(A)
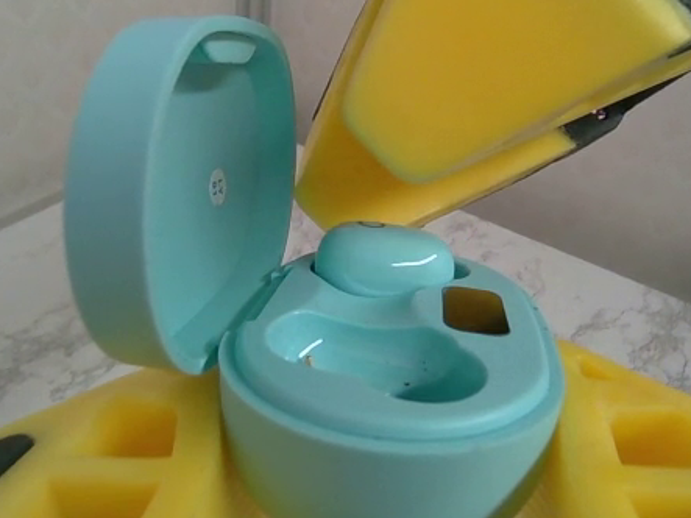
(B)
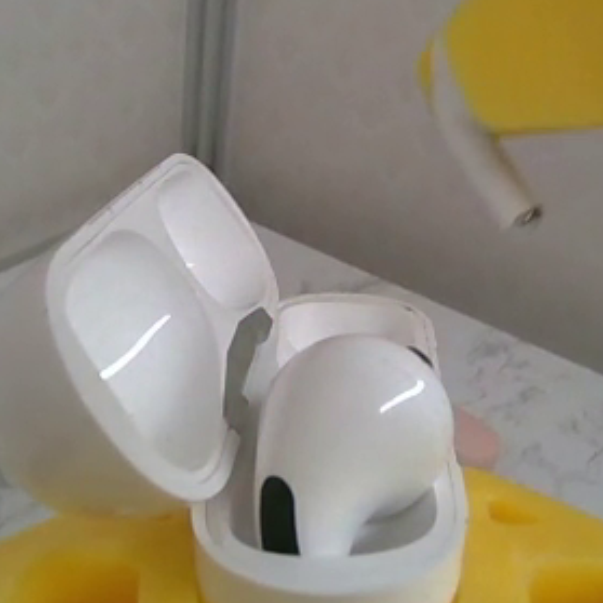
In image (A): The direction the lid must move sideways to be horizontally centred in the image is right.
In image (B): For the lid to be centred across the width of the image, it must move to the right.
